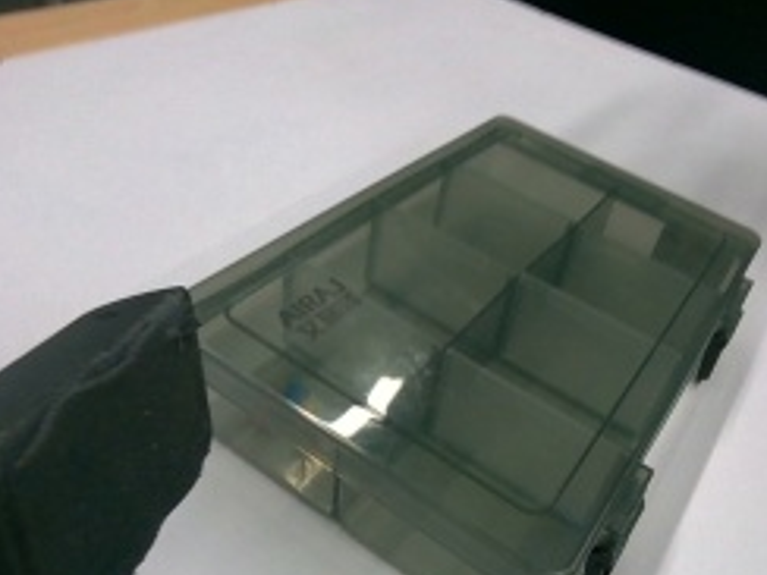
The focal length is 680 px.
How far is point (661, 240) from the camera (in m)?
0.309
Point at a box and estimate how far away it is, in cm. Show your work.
Position in the image: (457, 344)
Opposite edges: (261, 251), (646, 446)
Size in the image = sqrt((646 - 261)^2 + (446 - 251)^2) = 432 px
True size: about 13.5 cm
Distance from the camera = focal length * true size / size in the image = 680 * 13.5 / 432 = 21.2 cm
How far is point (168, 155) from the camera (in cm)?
32.7
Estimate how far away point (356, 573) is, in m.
0.194
